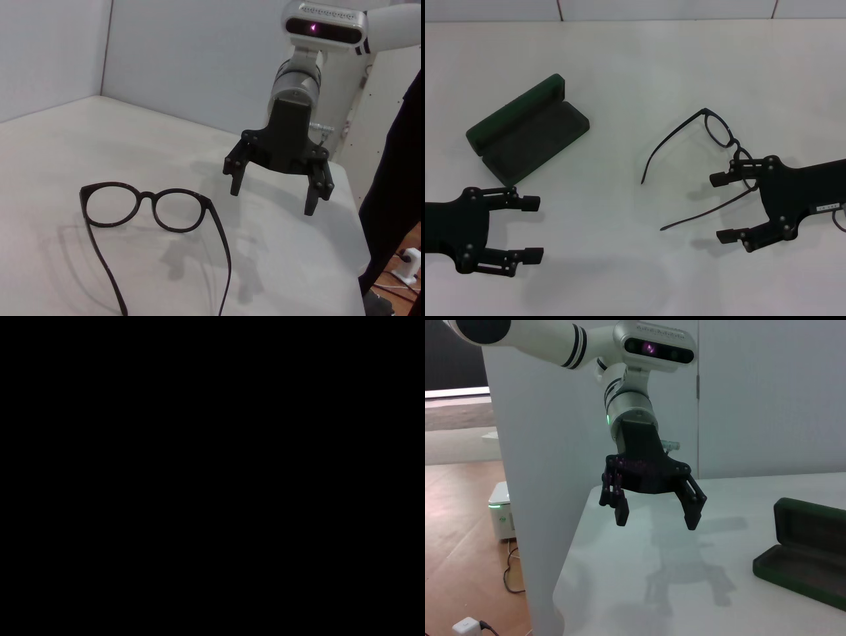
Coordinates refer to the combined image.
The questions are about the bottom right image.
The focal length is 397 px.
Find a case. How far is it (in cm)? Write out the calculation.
Location: (806, 550)
Opposite edges: (797, 591), (829, 506)
Apparent size = √((829 - 797)² + (591 - 506)²) = 91 px
Physical size ≈ 10.7 cm
Depth = focal length · physical size / apparent size = 397 · 10.7 / 91 = 46.7 cm
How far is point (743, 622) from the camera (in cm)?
38.7
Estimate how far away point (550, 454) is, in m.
0.749
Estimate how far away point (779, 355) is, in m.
0.710
